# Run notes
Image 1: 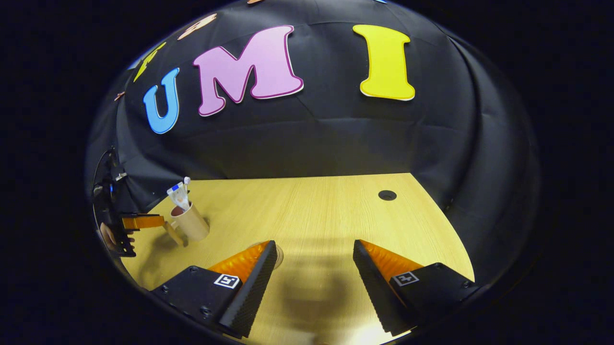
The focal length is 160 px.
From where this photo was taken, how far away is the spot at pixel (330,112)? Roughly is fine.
0.40 m
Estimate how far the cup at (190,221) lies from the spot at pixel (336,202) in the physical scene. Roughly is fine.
0.40 m
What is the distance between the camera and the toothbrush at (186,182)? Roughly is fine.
0.30 m
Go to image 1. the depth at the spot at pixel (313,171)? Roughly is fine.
0.55 m
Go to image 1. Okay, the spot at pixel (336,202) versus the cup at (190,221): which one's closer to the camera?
the cup at (190,221)
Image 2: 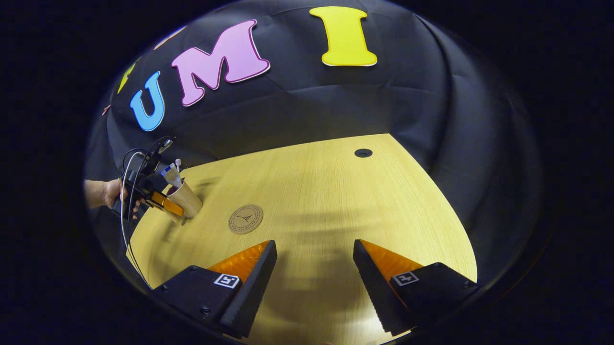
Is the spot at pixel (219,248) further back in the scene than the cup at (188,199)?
nope
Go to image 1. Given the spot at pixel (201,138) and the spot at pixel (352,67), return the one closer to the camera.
the spot at pixel (352,67)
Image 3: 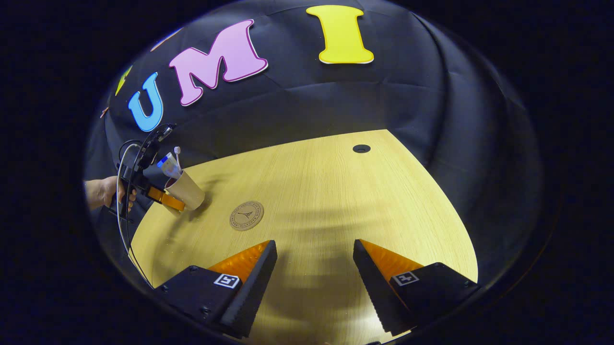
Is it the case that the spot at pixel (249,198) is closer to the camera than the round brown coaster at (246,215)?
nope
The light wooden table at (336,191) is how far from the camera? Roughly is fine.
0.34 m
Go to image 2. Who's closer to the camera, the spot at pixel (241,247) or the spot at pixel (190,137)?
the spot at pixel (241,247)
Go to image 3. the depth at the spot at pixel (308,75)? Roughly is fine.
0.37 m
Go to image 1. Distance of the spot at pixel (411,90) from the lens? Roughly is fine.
0.30 m
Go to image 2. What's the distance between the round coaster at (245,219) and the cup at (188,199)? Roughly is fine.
0.21 m
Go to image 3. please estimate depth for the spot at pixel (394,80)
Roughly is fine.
0.35 m
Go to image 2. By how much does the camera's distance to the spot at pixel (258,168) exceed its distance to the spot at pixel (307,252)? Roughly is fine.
0.28 m
